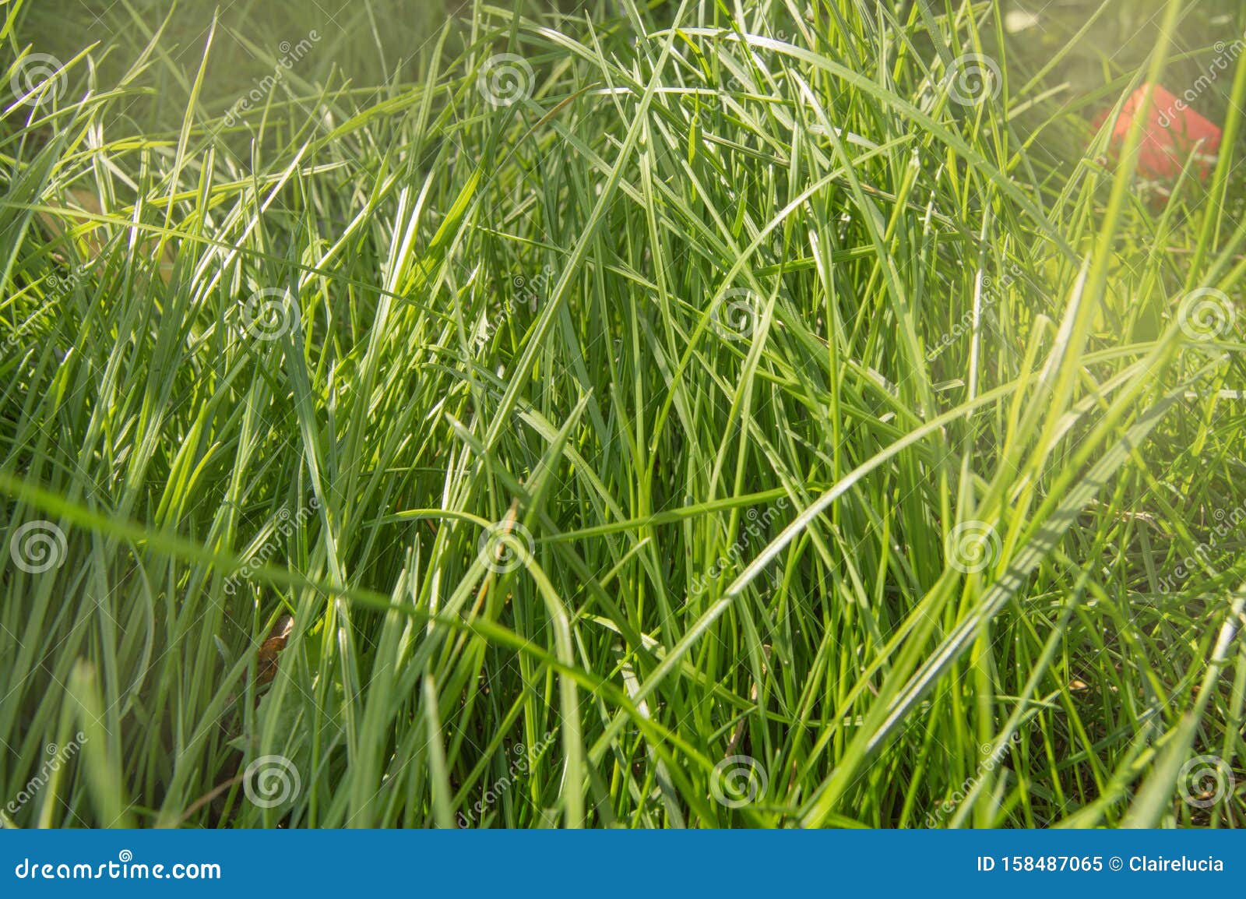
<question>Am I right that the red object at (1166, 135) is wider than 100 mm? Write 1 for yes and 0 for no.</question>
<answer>0</answer>
